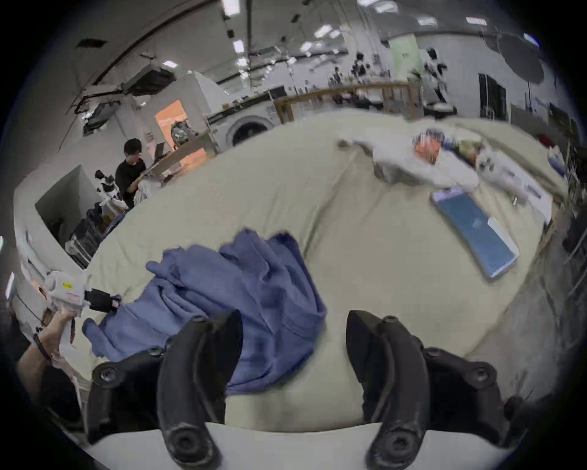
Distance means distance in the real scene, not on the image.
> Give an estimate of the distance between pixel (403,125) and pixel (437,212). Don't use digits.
Forty-nine centimetres.
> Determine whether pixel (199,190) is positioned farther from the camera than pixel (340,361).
Yes.
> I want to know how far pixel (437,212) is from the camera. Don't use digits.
Eighteen centimetres.
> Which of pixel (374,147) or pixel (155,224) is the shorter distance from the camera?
Pixel (374,147).
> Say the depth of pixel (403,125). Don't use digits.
Forty-six centimetres.
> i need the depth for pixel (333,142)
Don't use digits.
Forty-five centimetres.
